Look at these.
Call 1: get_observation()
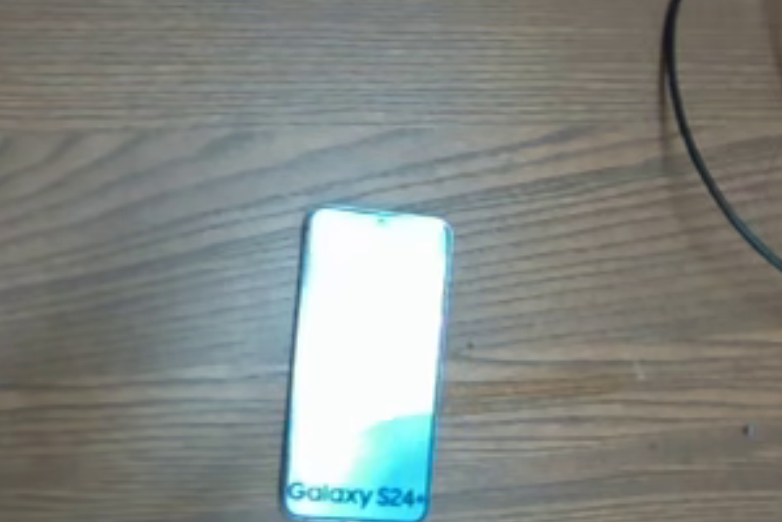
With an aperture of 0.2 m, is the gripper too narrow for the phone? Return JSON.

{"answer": false}

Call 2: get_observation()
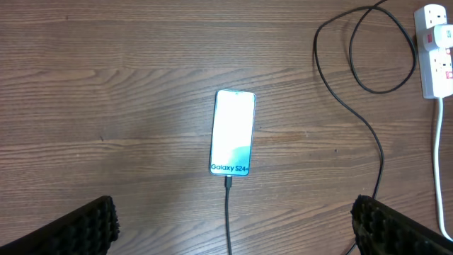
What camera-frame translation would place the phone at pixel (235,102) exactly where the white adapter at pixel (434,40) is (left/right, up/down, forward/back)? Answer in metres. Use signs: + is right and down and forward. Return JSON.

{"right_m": 0.421, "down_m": -0.136, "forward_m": 0.042}

